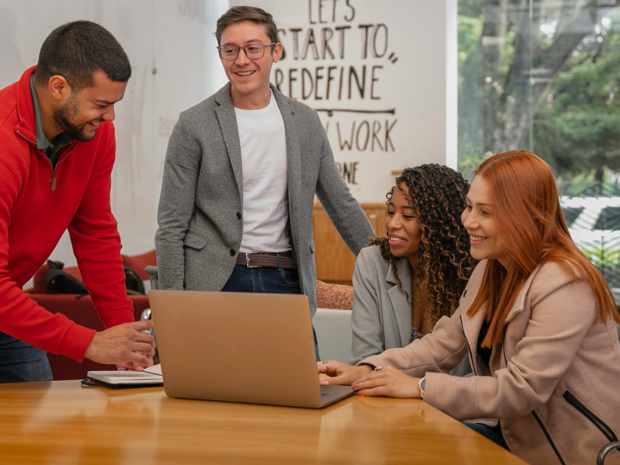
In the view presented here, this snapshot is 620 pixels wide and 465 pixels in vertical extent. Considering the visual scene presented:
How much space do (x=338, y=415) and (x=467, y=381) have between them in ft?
1.08

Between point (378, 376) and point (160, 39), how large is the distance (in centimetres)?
483

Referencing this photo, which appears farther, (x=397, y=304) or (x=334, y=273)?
(x=334, y=273)

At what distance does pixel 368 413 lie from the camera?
1.44m

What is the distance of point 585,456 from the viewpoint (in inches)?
63.0

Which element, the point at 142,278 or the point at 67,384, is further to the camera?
the point at 142,278

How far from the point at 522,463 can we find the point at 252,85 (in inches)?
58.3

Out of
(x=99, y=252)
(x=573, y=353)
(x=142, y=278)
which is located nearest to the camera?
(x=573, y=353)

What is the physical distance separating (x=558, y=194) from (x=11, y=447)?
4.13 ft

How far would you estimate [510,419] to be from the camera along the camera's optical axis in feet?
5.62

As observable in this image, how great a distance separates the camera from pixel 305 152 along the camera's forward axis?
8.02 feet

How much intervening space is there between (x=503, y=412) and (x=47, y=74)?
1.25 metres

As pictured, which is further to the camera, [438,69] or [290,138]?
[438,69]

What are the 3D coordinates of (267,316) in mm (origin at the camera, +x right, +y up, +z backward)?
(-81, -157, -1391)

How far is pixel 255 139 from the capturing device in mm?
2376

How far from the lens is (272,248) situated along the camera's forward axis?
2381 millimetres

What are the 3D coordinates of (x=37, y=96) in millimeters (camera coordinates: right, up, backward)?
(-637, 318, -1706)

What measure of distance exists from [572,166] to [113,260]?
18.4ft

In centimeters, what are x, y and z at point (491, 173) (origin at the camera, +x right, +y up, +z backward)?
(41, 14, -172)

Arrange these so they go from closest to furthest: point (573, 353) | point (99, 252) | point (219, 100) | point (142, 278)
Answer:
point (573, 353), point (99, 252), point (219, 100), point (142, 278)

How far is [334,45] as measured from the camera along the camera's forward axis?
19.8 ft

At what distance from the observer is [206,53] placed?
6782 mm

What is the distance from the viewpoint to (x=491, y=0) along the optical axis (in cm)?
672
